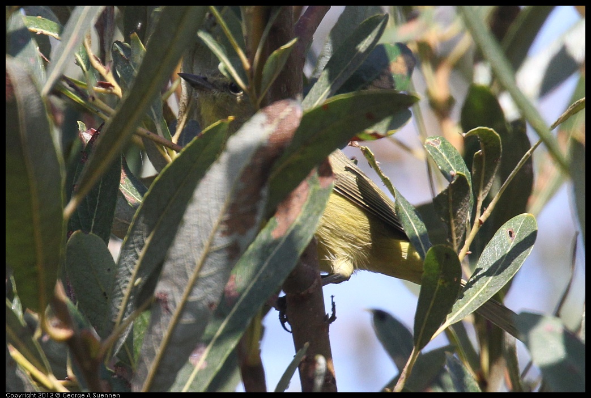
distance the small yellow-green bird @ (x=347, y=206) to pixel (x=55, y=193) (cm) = 12.4
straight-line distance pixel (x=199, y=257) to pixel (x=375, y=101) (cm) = 3.5
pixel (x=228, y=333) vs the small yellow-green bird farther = small yellow-green bird
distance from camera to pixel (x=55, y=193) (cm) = 12.6
